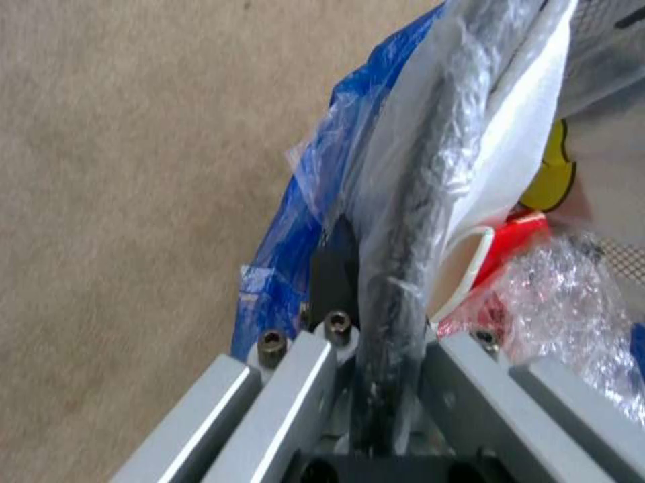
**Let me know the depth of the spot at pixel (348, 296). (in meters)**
0.111 meters.

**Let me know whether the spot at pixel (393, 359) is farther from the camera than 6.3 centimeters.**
Yes.

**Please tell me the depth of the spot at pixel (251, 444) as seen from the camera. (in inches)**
2.4 inches.

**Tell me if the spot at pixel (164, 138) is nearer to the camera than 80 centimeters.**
Yes.

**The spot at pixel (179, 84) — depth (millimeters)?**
347 millimeters.

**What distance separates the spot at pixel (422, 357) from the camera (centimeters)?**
9.2 centimeters.

